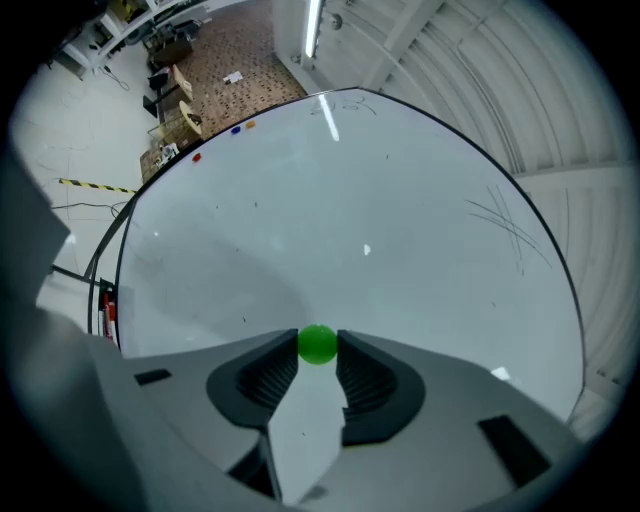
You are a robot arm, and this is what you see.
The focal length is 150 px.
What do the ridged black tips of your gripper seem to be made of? They look like they're made of rubber or a dark plastic.
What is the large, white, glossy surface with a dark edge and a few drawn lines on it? It's a whiteboard.
Could you estimate how far the spot at (317, 344) is from the camera? No need to be exact. The depth is 0.10 m.
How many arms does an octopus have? Eight arms
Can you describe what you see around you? I'm facing a large whiteboard with a few dark lines drawn on it and some small coloured pieces near its edge. My gripper is in front of it with a green ball-like thing at its fingertips. Beyond the board there's a pale floor, a brown patterned area and some furniture.
Is the surface at (368, 152) further away from the camera than the surface at (373, 233)? Yes
